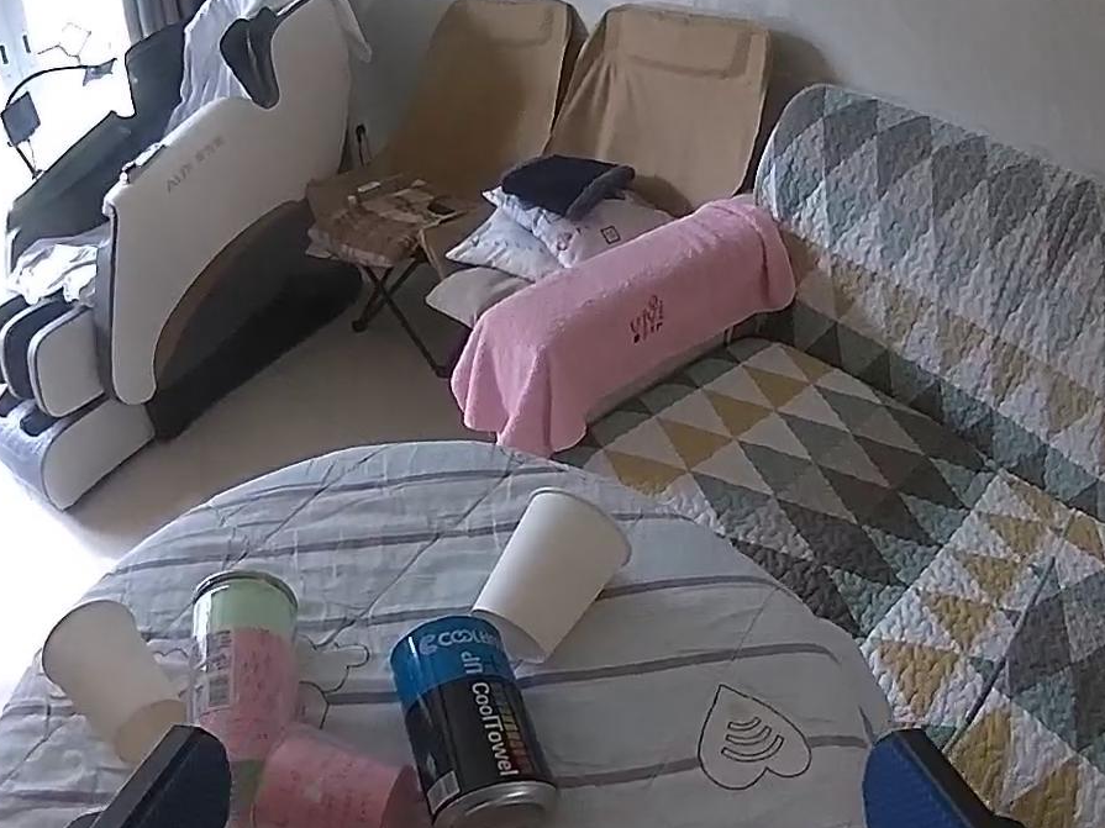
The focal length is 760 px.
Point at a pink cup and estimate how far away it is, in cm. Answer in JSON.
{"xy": [325, 797], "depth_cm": 33.7}
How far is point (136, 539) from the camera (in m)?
1.556
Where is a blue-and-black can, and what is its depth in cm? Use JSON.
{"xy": [483, 769], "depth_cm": 33.8}
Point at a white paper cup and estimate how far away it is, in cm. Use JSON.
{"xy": [566, 547], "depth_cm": 44.0}
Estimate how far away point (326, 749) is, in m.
0.358
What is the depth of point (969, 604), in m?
0.854
